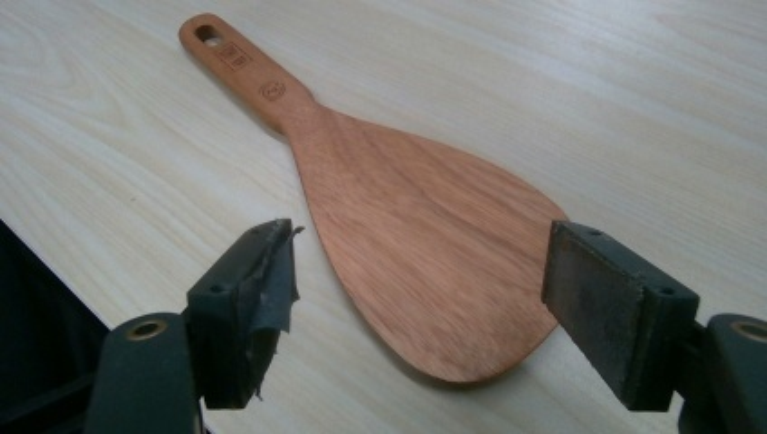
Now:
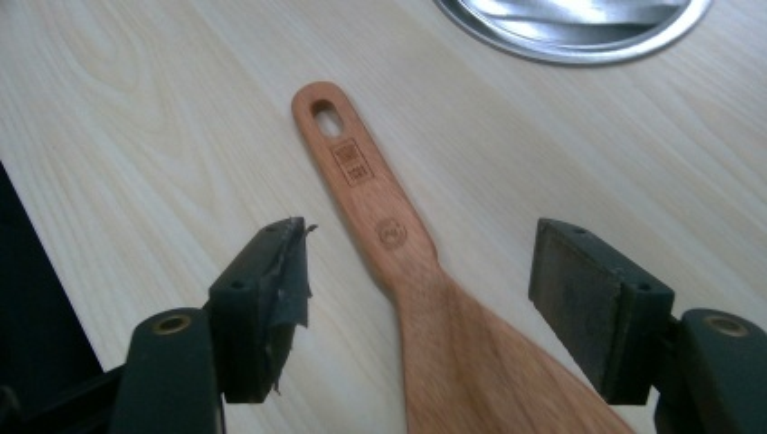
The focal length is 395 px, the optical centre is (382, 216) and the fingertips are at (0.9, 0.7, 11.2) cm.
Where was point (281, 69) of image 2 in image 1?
[167, 20]
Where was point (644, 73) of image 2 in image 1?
out of view
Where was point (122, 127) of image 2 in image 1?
[35, 91]
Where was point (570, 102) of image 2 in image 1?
out of view
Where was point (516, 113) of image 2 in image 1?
out of view
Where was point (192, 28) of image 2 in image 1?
[87, 13]
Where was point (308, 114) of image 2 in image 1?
[193, 37]
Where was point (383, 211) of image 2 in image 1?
[263, 78]
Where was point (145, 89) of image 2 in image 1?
[51, 60]
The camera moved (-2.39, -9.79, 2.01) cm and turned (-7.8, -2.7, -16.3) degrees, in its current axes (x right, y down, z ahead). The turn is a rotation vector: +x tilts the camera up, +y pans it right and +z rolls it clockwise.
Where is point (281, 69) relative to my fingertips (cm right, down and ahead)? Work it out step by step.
Match in image 1: (167, 20)
Lens distortion: small
Corrected for the turn = (167, 20) rotated by (7.8, 2.7, 16.3) degrees = (247, -102)
Parallax in y = -102 - 69 = -171 px
Pixels from centre = -102 - 216 = -318 px
Depth = (focal length * move down - pixels from centre * move ahead) / parallax = (395 * (-9.79) - (-318) * 2.01) / (-171) = (-3867.05 - (-639.18)) / (-171) = -3227.87 / (-171) = 18.9 cm
Right of the camera = (x - centre x) * depth / focal length = (281 - 382) * 18.9 / 395 = -4.8 cm
Down from the camera = (y - centre y) * depth / focal length = (69 - 216) * 18.9 / 395 = -7.0 cm
Offset = (right, down, depth) - fingertips = (-4.8, -7.0, 18.9) - (0.9, 0.7, 11.2) = (-5.7, -7.7, 7.7) cm
Would the fingertips close on that exact spot? no
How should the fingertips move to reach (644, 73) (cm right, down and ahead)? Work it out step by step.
Match in image 1: out of view, so can't triangulate
Depth by eye ≈ 17.7 cm
Right of the camera ≈ 11.9 cm
Down from the camera ≈ -6.5 cm
Offset = (right, down, depth) - fingertips = (11.9, -6.5, 17.7) - (0.9, 0.7, 11.2) = (11.0, -7.2, 6.5) cm
Would the fingertips close on that exact spot? no
